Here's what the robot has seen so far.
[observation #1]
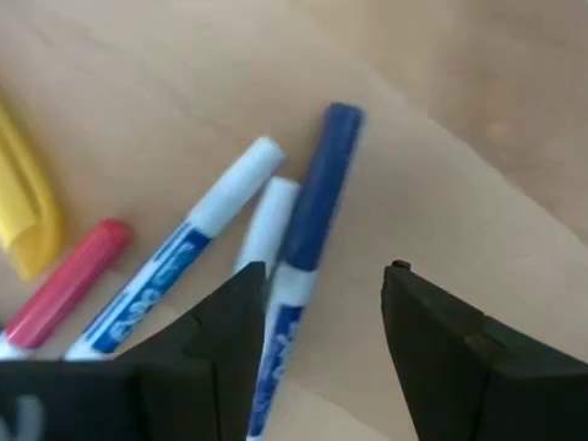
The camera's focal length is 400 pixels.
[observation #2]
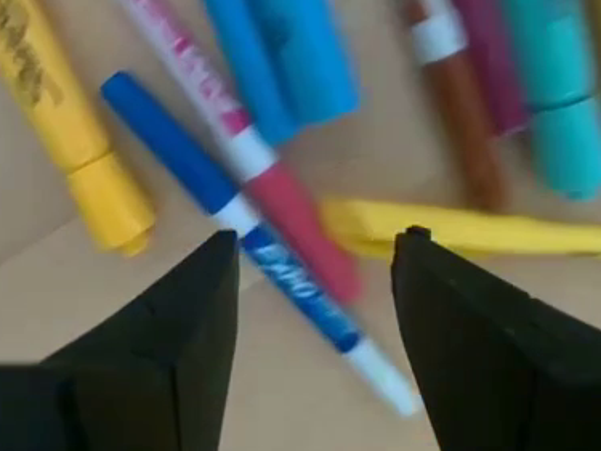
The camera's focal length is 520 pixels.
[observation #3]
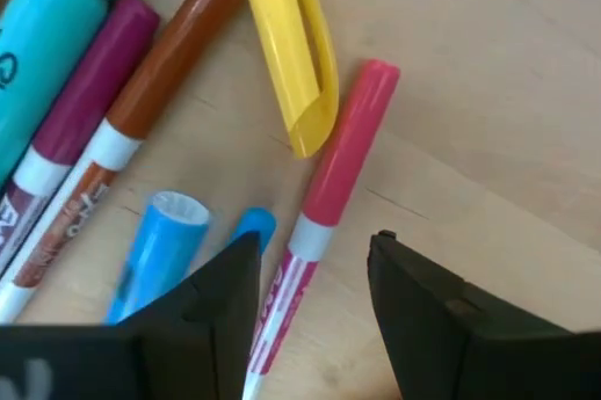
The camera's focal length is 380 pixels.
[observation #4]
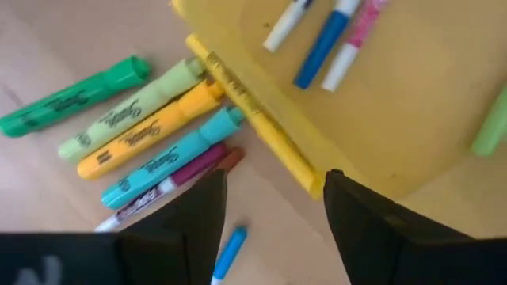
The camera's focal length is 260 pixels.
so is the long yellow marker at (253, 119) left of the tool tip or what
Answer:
yes
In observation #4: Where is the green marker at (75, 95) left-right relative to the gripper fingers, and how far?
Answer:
5.3 in to the left
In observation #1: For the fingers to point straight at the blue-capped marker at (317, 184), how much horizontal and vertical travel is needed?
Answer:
0.1 in to the left; 1.0 in up
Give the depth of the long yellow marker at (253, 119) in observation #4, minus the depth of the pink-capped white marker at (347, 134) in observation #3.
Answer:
2.6 in
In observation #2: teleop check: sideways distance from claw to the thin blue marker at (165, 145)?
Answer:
1.5 in to the left
